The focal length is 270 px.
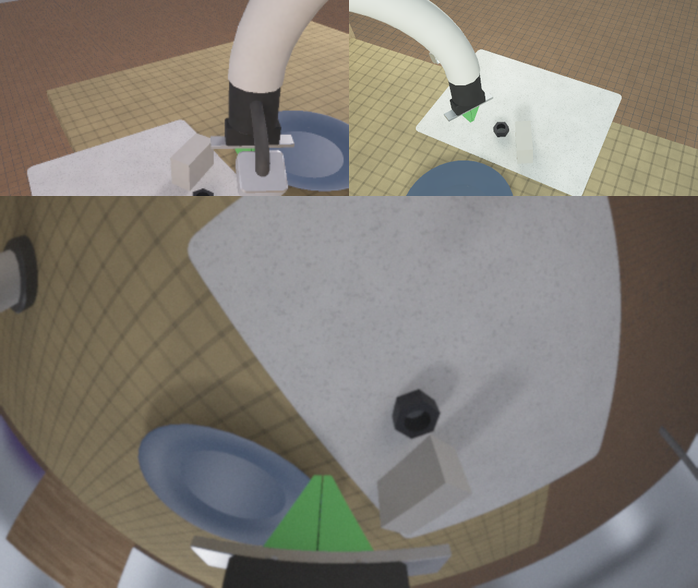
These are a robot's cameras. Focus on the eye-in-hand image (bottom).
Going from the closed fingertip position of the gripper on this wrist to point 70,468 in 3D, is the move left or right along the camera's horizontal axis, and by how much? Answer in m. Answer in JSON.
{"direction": "left", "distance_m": 0.528}

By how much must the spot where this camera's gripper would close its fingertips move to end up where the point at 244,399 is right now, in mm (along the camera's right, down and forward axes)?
(-71, -39, 70)

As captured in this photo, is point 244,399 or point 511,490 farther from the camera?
point 511,490

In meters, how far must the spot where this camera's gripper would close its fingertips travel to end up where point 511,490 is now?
0.28

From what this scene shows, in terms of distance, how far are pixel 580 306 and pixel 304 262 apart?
0.718 ft

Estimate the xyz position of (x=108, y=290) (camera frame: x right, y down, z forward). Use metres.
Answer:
(-0.199, -0.084, 0.145)

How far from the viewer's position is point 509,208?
12.2cm

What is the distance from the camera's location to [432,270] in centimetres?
15.0

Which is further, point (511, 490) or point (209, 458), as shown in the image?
point (511, 490)

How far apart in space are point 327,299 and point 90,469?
1.593 ft

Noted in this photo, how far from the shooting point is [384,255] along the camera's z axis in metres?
0.14

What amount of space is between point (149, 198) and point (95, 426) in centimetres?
28.4

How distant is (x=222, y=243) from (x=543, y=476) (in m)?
0.42

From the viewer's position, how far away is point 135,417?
0.22m

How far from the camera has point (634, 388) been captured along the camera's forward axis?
1.05m

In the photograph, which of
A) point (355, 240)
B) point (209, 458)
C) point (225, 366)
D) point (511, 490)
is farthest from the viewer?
point (511, 490)

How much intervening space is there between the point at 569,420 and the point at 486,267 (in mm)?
204

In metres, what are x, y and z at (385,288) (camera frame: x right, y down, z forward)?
(0.023, -0.065, 0.157)

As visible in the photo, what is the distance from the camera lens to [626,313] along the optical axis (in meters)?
0.80

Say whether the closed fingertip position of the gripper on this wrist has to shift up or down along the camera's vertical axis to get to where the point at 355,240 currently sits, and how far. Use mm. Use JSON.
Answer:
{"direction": "up", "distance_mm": 135}

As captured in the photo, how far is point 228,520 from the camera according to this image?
11.97 inches

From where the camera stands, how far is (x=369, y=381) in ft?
0.64

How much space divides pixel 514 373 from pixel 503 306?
0.197ft

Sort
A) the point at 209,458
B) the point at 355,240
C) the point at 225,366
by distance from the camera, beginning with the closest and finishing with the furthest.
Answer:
the point at 355,240
the point at 225,366
the point at 209,458

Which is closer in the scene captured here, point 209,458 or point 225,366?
point 225,366

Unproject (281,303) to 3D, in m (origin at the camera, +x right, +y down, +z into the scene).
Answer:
(-0.043, -0.057, 0.162)

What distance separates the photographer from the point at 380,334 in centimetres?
17.4
